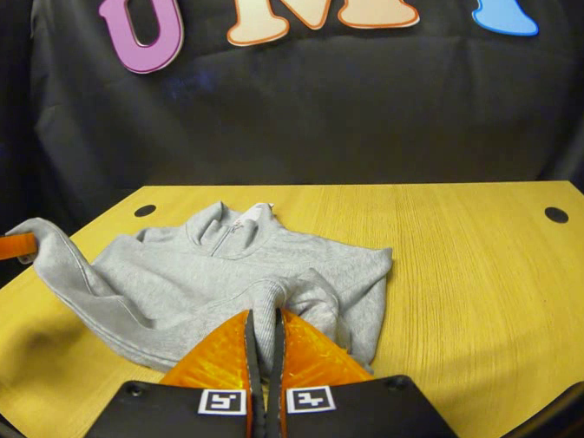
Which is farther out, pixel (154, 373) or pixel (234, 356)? Pixel (154, 373).
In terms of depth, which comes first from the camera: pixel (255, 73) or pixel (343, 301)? The nearer one is pixel (343, 301).
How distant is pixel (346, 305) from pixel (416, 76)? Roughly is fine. I'd say 455 millimeters.
